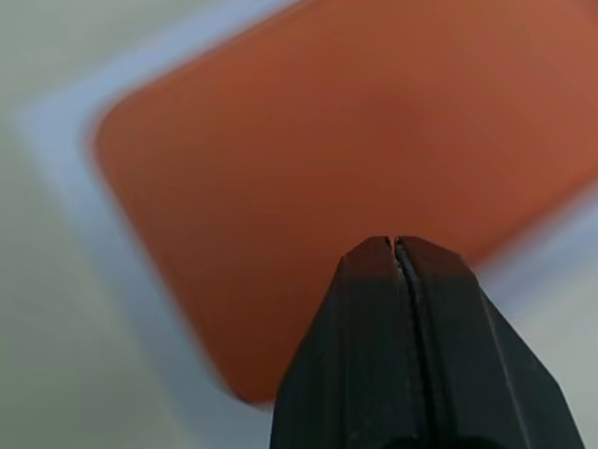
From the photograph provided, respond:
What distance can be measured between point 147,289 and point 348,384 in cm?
5.8

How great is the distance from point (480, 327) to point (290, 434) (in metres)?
0.02

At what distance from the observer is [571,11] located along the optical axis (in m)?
0.12

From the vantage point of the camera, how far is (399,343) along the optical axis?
66mm

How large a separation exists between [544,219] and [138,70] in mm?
88

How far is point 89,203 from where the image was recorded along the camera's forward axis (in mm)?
118

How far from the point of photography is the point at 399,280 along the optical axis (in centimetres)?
7.6

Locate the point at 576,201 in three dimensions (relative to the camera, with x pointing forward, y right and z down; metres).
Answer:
(0.108, 0.052, -0.004)

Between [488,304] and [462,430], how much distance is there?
0.065 feet

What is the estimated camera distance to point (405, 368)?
6.4 centimetres

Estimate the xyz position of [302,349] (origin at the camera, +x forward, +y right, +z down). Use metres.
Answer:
(0.069, 0.001, 0.015)

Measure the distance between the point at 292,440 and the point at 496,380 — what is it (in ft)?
0.07

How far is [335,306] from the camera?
7.2cm

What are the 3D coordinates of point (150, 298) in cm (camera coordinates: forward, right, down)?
(10.9, -2.6, 1.3)

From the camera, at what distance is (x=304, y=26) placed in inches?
4.77

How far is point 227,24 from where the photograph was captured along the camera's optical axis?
0.436ft

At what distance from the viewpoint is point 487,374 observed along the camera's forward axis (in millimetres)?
62
